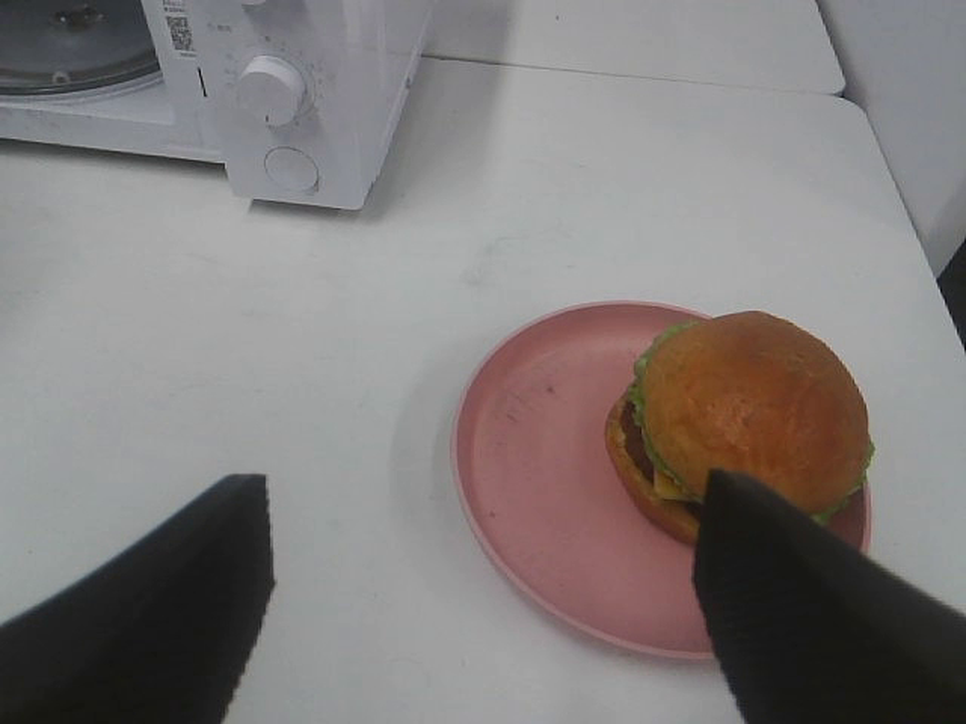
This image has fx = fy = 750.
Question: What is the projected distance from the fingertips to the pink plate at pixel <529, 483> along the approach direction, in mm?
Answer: 241 mm ahead.

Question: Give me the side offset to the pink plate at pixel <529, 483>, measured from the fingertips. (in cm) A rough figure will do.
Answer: Best guess: 3 cm right.

